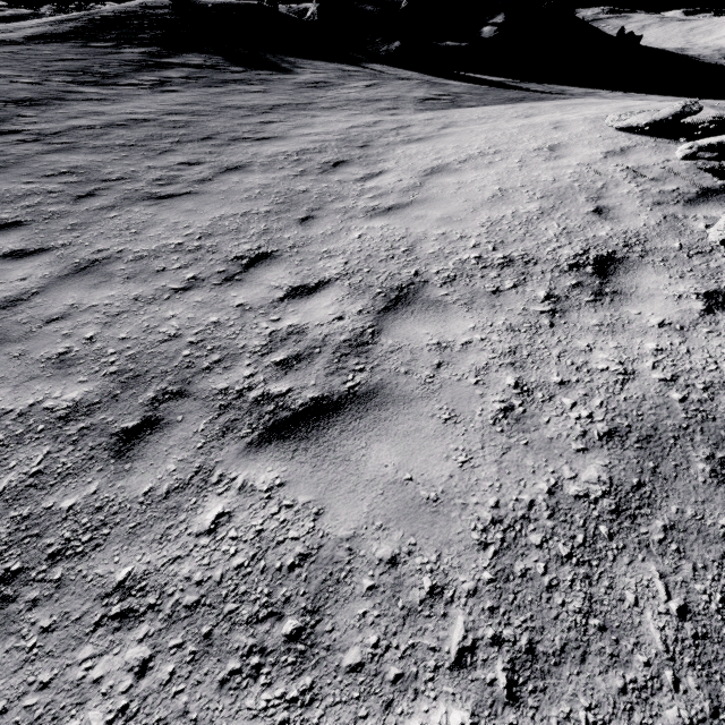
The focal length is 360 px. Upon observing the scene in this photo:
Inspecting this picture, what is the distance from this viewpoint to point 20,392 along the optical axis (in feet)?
10.5

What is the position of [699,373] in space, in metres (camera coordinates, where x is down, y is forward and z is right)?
(0.08, 2.75, 2.56)

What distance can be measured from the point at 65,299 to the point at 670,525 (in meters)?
5.90

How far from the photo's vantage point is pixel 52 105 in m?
10.8

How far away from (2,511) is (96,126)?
36.3 feet

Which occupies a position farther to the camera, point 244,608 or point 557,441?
point 557,441

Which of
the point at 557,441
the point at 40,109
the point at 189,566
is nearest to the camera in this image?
the point at 189,566

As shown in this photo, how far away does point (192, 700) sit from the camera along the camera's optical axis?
5.78ft

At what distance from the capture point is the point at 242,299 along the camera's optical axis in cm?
421

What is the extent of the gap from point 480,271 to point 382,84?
15742 millimetres

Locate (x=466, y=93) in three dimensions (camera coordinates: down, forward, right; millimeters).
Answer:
(-10669, 14375, 4110)

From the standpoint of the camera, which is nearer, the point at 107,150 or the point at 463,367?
the point at 463,367

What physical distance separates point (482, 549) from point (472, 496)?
1.01ft

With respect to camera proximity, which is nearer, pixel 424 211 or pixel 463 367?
pixel 463 367

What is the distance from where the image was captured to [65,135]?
29.0ft

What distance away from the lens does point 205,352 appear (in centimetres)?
358

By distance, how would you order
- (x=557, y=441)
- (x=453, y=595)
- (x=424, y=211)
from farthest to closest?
(x=424, y=211), (x=557, y=441), (x=453, y=595)

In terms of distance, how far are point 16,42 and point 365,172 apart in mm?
22507

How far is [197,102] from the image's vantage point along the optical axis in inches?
480

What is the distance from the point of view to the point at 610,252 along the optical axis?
161 inches

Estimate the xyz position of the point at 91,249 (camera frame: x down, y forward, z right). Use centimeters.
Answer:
(-159, 510, -382)

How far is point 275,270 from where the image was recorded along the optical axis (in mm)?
4676

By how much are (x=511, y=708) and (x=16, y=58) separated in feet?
81.7
